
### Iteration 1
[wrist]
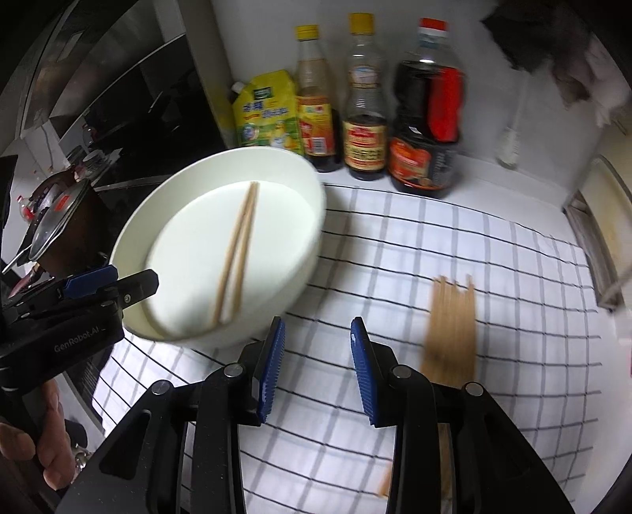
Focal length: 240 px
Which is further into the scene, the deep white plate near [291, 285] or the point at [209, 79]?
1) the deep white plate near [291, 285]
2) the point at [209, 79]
2
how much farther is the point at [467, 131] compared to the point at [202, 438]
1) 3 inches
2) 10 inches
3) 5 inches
2
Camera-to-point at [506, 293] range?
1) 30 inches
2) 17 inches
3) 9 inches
3

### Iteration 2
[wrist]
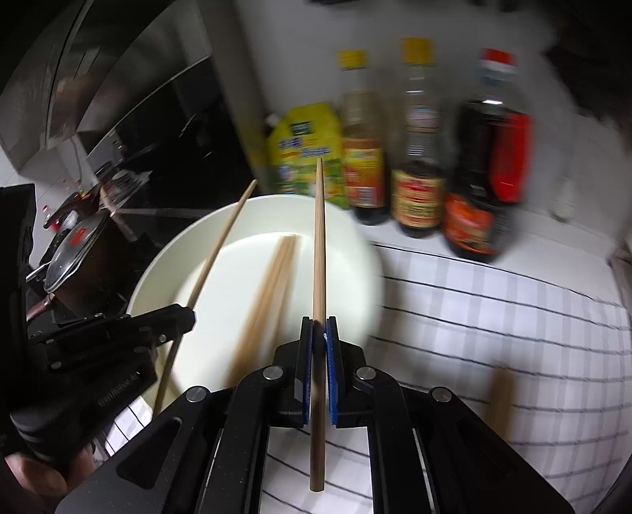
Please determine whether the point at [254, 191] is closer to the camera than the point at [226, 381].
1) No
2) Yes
1
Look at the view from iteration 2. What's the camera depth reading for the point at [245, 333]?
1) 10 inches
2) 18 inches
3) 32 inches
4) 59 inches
1
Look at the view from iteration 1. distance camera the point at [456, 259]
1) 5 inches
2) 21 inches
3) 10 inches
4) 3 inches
3

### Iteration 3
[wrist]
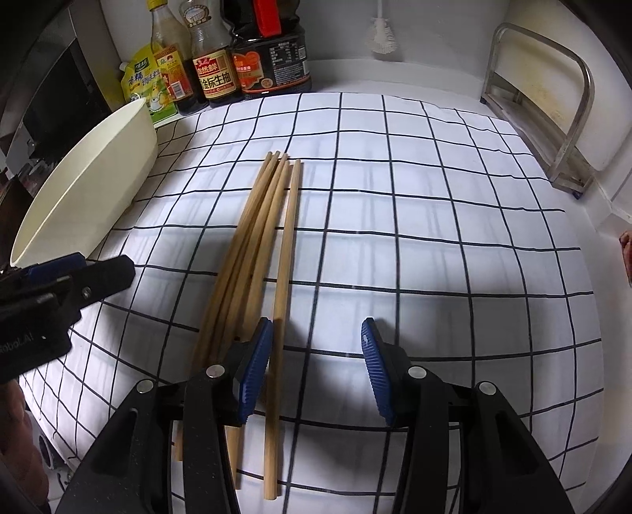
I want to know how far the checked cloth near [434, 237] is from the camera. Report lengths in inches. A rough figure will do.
6 inches

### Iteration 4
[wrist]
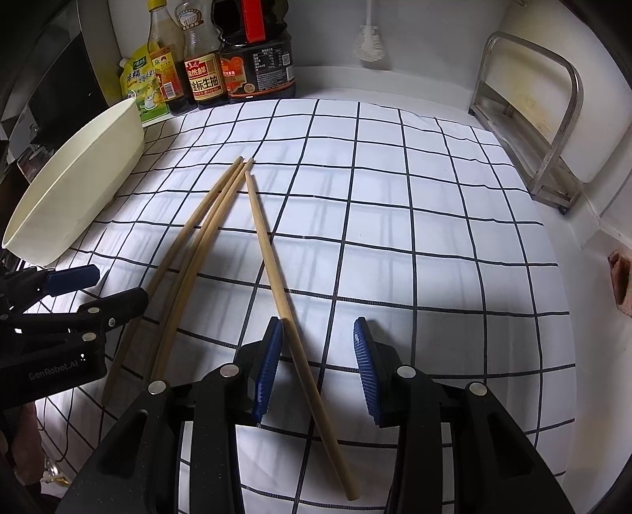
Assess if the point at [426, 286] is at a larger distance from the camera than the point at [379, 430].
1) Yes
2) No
1
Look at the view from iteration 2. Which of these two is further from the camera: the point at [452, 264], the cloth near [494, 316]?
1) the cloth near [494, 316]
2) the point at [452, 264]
2
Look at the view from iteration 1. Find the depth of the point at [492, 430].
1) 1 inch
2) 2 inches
2

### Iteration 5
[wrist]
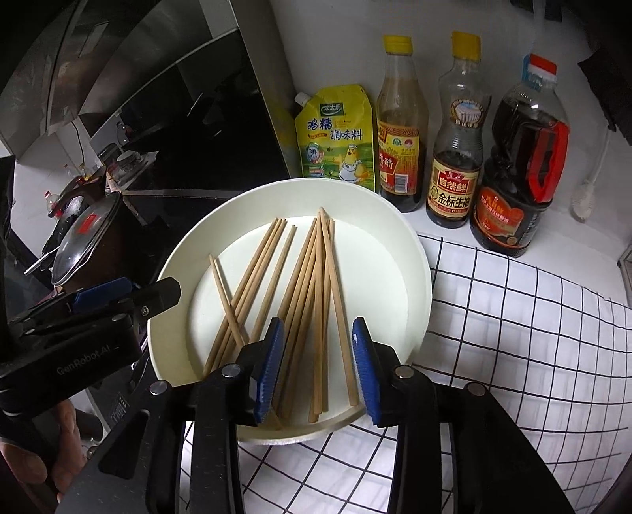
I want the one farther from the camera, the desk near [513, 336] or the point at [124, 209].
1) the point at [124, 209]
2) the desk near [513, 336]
1

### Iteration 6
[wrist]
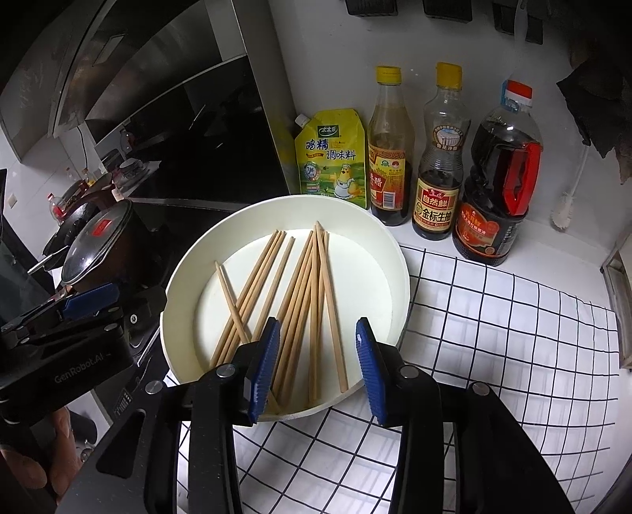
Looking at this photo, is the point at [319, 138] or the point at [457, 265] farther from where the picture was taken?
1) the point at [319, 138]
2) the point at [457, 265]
1
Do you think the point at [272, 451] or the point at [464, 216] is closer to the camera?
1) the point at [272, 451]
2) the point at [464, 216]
1
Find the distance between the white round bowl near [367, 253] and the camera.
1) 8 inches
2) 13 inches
2
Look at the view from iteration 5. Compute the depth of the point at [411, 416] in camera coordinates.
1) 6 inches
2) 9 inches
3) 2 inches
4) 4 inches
3
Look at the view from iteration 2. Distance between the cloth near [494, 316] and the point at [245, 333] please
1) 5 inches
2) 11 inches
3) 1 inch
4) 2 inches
2
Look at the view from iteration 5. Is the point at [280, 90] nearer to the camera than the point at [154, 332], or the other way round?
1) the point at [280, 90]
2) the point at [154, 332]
2
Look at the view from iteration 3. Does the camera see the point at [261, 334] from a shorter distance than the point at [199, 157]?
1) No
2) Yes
2
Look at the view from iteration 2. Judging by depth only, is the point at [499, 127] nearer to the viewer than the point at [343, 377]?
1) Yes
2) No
2
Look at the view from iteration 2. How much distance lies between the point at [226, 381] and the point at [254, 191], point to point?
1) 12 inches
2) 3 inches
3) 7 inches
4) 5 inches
1
